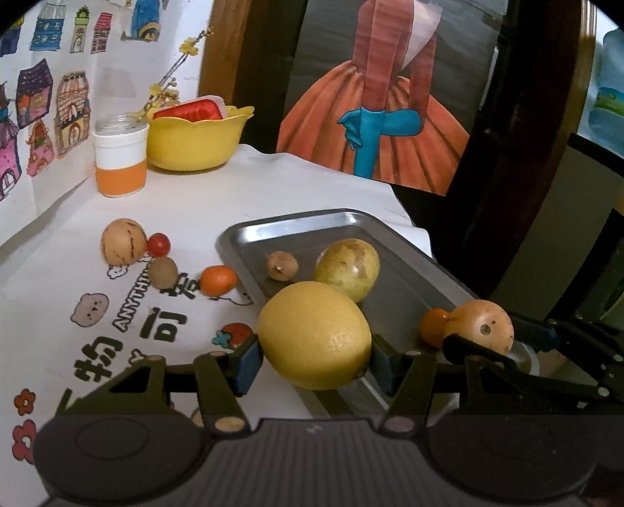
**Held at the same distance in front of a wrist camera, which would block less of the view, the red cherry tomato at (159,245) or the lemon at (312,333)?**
the red cherry tomato

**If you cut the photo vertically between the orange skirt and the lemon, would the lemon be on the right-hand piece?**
no

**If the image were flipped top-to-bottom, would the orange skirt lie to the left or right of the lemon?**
right

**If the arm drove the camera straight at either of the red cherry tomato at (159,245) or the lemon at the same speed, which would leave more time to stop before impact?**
the red cherry tomato

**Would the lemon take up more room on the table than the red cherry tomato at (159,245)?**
yes

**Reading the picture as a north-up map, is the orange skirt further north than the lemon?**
yes

